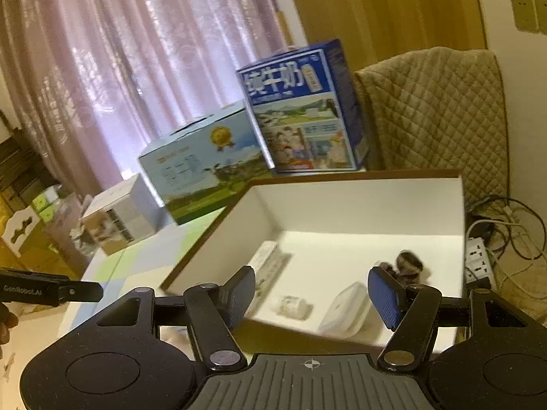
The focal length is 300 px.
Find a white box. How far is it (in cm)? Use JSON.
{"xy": [124, 214], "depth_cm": 63.2}
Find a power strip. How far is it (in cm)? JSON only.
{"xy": [476, 262], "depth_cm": 62.8}
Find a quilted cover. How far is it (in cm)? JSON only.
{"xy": [432, 105], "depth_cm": 66.9}
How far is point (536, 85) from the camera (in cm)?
52.7
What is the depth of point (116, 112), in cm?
136.0
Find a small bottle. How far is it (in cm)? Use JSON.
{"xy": [293, 307], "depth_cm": 37.4}
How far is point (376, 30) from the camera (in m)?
0.618
